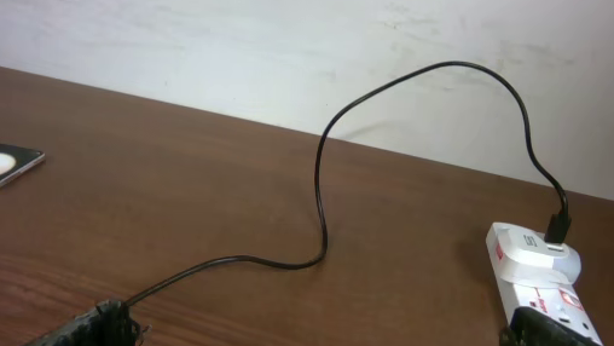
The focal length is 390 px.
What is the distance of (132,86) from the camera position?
2.198 feet

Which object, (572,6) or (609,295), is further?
(572,6)

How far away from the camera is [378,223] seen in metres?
0.44

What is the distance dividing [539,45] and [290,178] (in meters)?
0.39

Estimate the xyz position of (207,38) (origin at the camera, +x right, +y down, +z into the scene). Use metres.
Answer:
(-0.152, -0.206, 0.610)

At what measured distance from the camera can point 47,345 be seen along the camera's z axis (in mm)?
70

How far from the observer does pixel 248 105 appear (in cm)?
64.6

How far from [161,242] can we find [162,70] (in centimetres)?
37.8

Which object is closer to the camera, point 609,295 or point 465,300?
point 465,300

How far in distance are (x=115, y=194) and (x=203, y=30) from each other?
305mm

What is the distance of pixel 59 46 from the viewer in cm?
66.3

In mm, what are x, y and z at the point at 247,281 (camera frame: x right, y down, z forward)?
(-51, 93, 336)

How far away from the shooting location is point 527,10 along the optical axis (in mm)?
507

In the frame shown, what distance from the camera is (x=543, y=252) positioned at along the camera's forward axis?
1.098 ft

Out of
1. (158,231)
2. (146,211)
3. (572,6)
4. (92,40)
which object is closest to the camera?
(158,231)

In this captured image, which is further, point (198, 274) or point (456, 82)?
point (456, 82)

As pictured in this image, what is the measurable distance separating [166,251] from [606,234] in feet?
1.79

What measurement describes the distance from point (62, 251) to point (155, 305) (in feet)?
0.34

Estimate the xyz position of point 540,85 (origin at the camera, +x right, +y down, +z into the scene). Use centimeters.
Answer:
(33.3, -12.5, 54.4)

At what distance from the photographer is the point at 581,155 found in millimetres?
576

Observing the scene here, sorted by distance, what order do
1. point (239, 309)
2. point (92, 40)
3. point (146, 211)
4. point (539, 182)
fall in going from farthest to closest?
point (92, 40) > point (539, 182) > point (146, 211) > point (239, 309)

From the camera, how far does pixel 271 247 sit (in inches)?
14.96

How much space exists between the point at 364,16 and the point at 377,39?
37 millimetres
